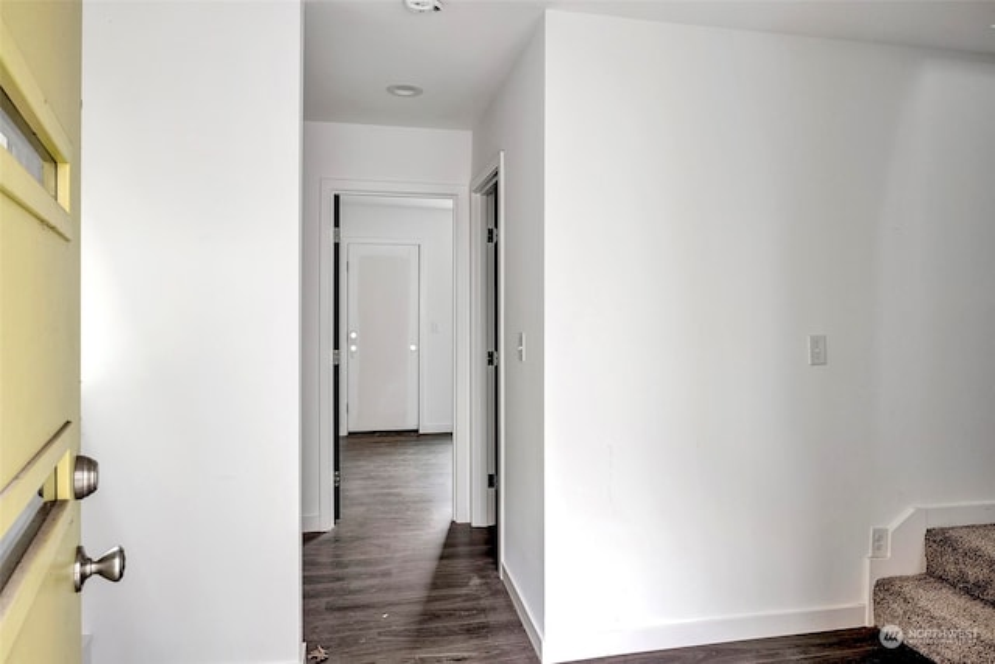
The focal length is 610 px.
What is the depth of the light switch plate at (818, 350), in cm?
244.7
